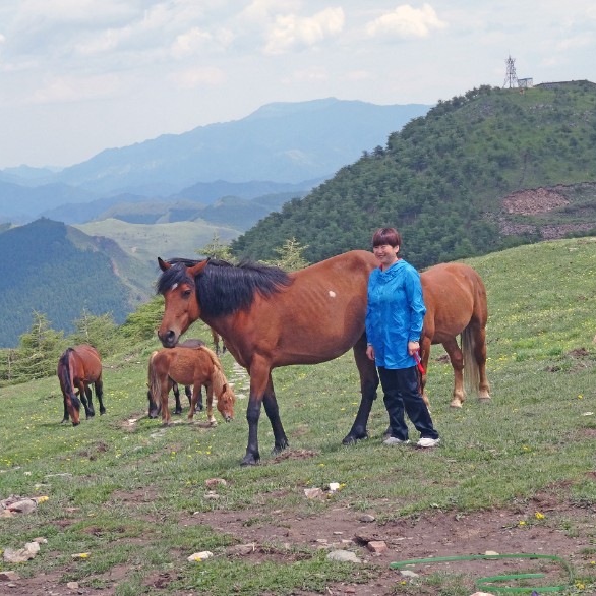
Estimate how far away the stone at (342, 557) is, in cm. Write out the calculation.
Edges: (326, 555), (361, 559)
True size ≈ 30.7 cm
Size in the image = √((361 - 326)² + (559 - 555)²) = 35 px
Focal length ≈ 900 px
Distance = focal length × true size / size in the image = 900 × 30.7 / 35 = 789.4 cm
